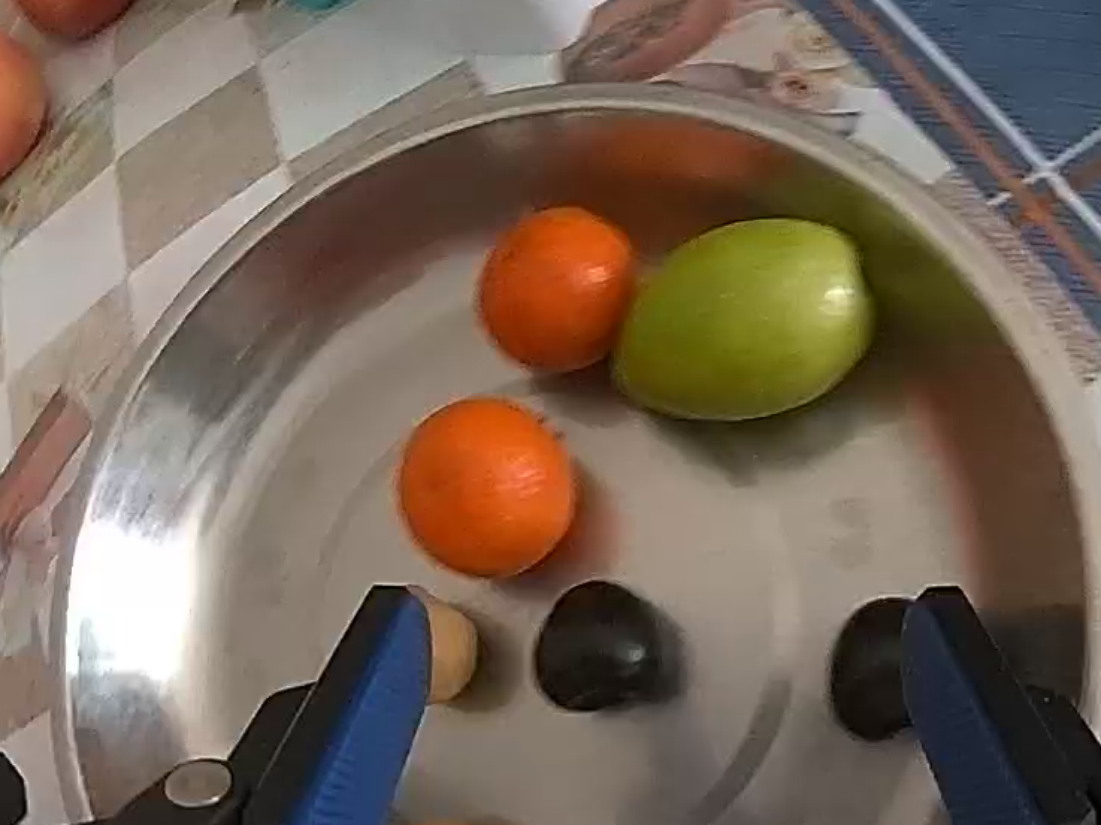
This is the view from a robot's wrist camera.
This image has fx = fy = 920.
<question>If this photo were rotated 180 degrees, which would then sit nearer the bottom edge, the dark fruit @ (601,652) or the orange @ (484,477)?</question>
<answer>The orange</answer>
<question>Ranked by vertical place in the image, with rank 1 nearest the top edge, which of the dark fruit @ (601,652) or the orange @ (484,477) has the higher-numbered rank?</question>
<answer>The dark fruit</answer>
